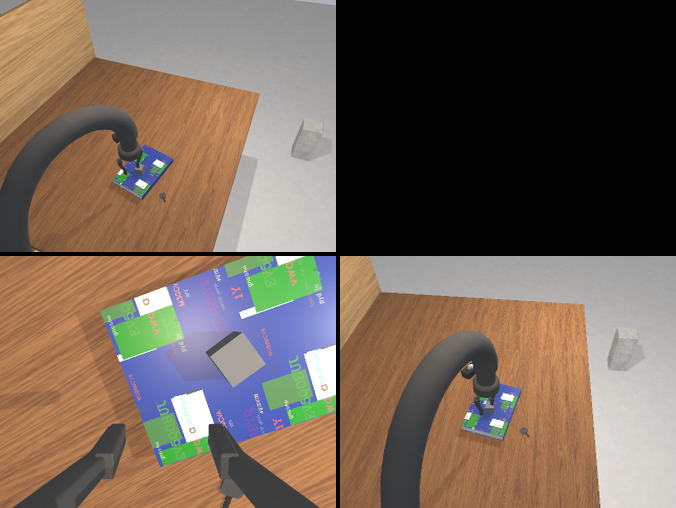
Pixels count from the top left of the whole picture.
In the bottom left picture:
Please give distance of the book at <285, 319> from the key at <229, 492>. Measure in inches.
7.2

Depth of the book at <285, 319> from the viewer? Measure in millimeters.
200

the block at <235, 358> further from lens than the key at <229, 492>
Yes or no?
no

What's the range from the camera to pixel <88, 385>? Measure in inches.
9.7

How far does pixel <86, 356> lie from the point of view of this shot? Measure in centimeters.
23.9

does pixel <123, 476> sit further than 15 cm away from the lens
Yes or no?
yes

